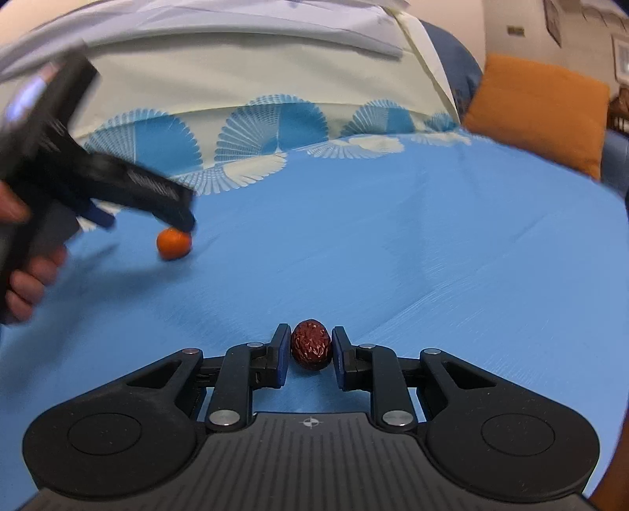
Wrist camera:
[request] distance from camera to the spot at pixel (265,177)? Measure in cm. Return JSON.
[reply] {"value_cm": 46.1}
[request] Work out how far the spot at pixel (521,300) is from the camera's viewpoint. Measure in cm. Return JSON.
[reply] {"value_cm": 20.3}
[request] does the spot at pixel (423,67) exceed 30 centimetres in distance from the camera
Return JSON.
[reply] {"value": true}
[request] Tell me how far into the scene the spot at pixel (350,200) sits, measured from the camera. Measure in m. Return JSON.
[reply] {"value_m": 0.374}
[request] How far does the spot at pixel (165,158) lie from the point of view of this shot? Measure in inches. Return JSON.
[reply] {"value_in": 19.6}
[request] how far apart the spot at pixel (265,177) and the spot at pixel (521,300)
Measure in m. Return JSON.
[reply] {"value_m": 0.401}
